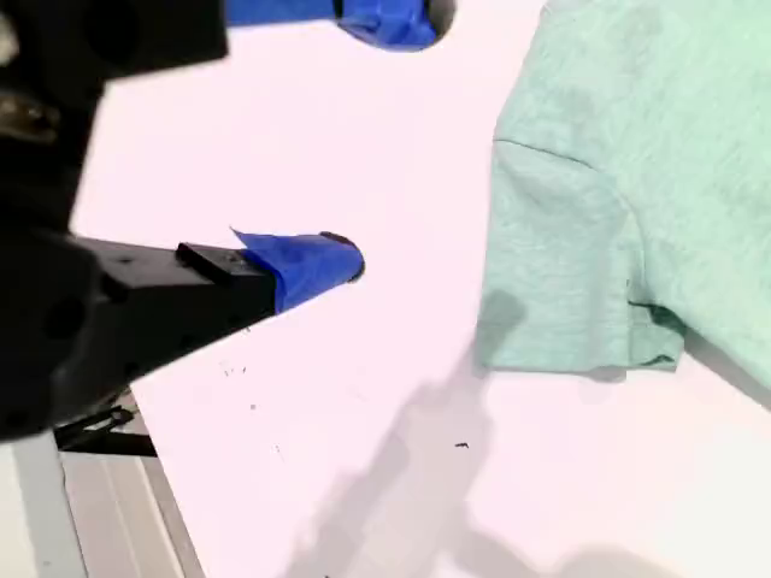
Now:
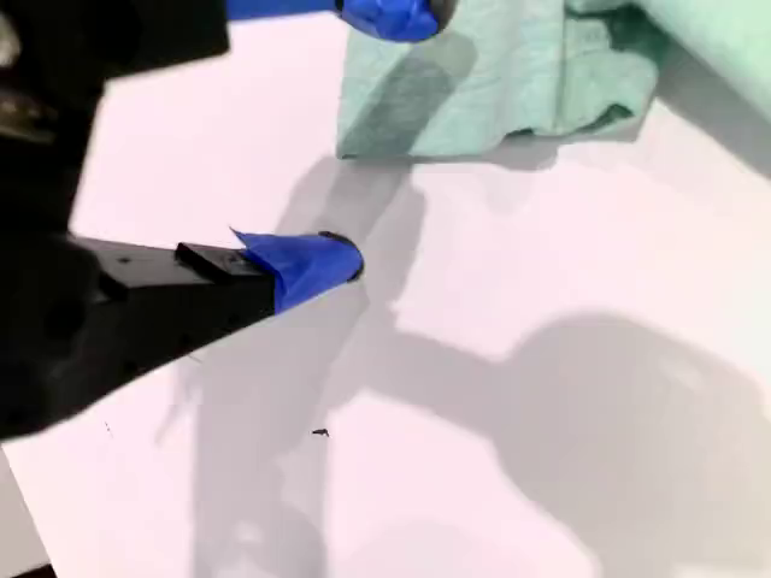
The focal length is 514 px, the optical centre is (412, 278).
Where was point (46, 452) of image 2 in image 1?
[200, 443]
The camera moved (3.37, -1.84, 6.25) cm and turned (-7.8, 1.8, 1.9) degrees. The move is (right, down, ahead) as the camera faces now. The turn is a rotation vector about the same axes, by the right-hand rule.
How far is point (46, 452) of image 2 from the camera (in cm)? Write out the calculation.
Same point in image 1: (200, 443)
Lens distortion: too large to triangulate
Depth by eye ≈ 22.0 cm
